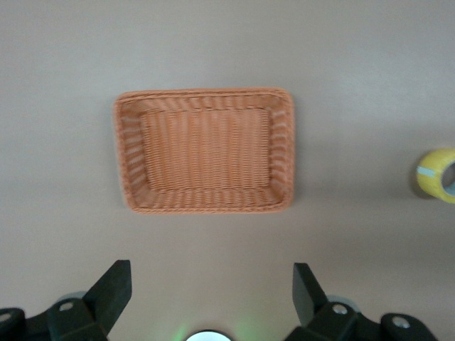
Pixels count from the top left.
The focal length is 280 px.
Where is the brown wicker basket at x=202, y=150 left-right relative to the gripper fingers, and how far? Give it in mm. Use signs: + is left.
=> 48
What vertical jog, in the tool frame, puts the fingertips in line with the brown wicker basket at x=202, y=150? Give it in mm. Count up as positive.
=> 73
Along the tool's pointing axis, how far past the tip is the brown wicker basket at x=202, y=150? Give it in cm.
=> 43.8
